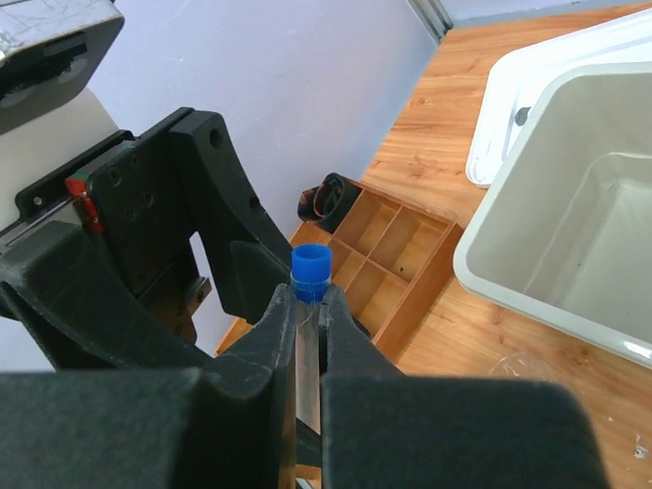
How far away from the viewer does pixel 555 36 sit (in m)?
0.585

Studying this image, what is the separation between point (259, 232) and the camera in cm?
18.1

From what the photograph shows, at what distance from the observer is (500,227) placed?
368mm

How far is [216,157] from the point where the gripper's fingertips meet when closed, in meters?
0.069

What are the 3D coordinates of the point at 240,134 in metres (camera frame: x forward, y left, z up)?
(0.642, 0.124, 0.161)

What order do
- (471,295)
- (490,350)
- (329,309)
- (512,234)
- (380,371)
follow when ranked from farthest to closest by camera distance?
(471,295), (490,350), (512,234), (329,309), (380,371)

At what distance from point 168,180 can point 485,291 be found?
0.805 feet

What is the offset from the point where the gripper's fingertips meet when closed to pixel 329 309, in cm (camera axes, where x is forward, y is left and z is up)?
(-3.0, -0.5, 0.1)

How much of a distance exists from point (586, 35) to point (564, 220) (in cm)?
28.9

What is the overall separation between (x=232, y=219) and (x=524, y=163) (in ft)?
0.934

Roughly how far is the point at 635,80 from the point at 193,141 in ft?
1.143

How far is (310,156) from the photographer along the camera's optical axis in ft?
2.352

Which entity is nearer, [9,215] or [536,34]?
[9,215]

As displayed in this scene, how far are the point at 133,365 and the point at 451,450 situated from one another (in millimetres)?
121

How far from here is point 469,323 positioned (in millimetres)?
482

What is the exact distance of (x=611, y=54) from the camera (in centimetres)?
50.8

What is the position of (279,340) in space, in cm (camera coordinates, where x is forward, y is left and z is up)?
(9.6, 1.0, -2.1)

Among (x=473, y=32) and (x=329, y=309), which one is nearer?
(x=329, y=309)

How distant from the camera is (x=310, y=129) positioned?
27.72 inches

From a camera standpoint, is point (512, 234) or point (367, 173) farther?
point (367, 173)

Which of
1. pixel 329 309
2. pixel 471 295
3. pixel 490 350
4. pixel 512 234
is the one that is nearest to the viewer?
pixel 329 309

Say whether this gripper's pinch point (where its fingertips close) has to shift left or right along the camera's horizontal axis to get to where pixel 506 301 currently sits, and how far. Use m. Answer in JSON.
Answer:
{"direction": "right", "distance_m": 0.133}

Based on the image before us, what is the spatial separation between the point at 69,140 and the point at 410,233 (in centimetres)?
48.1

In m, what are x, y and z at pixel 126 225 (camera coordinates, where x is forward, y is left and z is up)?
(0.154, 0.070, 0.007)

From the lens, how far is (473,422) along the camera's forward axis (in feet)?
0.104

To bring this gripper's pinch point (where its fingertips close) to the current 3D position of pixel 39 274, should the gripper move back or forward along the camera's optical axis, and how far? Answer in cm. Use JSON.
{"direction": "back", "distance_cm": 3.6}

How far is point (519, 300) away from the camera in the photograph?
0.997 ft
